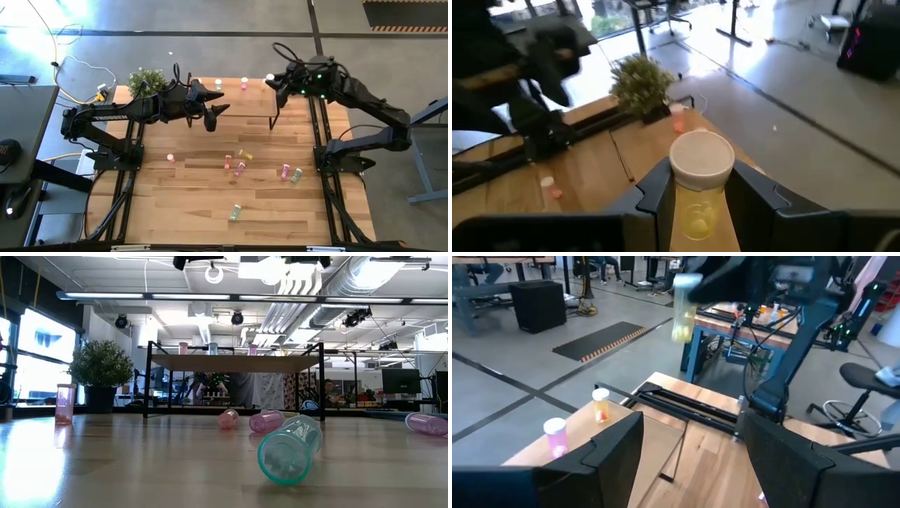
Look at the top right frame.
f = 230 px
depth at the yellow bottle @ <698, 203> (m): 0.10
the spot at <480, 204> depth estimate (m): 0.56
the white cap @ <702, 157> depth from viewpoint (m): 0.09
